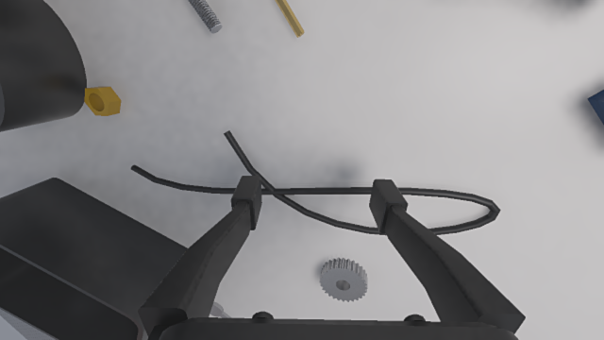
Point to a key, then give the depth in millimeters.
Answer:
(218, 311), 261 millimeters

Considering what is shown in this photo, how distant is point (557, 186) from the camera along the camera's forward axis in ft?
0.45

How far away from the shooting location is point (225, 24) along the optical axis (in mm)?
143

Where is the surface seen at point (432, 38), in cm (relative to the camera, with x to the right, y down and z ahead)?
(6.5, -6.5, 12.3)

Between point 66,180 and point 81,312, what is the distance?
0.13 metres

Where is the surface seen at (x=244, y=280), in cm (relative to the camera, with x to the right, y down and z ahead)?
(-5.4, 10.4, 23.5)

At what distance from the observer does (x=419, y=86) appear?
0.436 feet

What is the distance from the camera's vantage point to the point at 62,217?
0.21 meters

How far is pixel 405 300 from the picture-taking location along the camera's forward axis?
198 millimetres

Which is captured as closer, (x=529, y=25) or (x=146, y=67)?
(x=529, y=25)

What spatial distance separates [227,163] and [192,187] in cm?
3.9

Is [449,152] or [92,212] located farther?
[92,212]

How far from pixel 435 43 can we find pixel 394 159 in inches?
2.53

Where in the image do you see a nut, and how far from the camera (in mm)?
(97,104), 182 mm

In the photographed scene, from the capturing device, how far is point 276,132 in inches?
6.45

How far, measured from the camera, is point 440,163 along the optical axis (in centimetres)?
14.7

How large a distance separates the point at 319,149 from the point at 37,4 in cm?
20.3

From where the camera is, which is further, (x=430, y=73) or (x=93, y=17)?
(x=93, y=17)

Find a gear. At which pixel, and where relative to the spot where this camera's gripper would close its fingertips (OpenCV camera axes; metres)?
(344,273), offset (0.025, 0.067, 0.056)

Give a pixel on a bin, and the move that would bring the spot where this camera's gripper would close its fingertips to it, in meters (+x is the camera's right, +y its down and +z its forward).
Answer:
(79, 259), offset (-0.179, 0.057, 0.059)

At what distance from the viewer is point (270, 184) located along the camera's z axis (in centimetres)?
17.9
